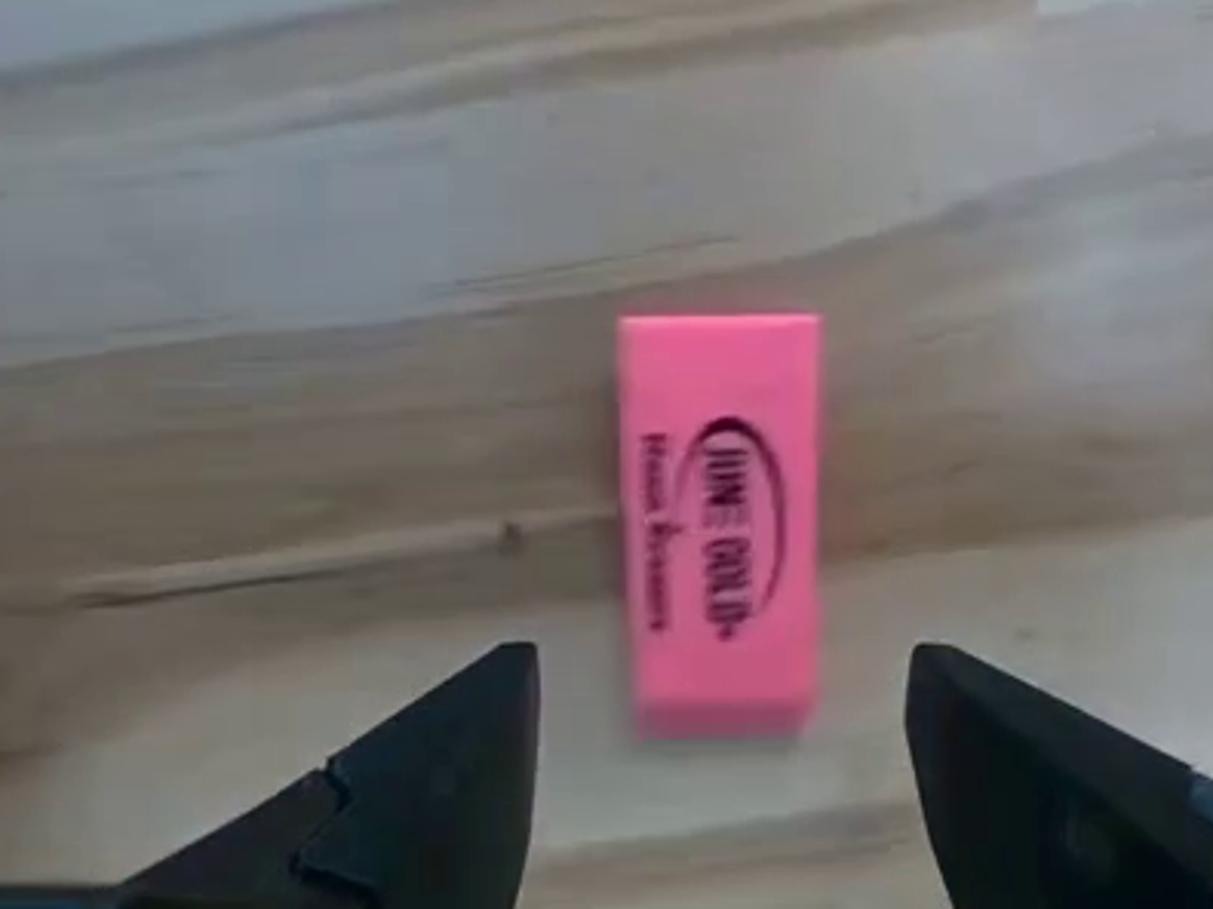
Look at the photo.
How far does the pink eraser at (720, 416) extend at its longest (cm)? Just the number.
5.0
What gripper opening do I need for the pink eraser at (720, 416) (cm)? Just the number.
2.1
